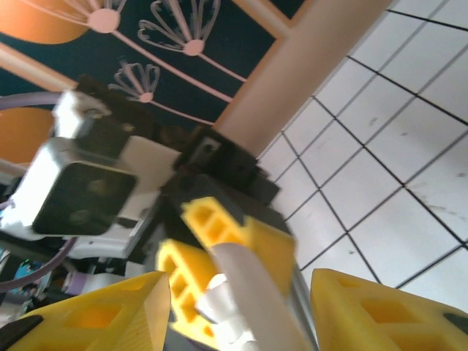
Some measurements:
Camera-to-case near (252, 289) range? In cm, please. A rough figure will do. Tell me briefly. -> About 9 centimeters.
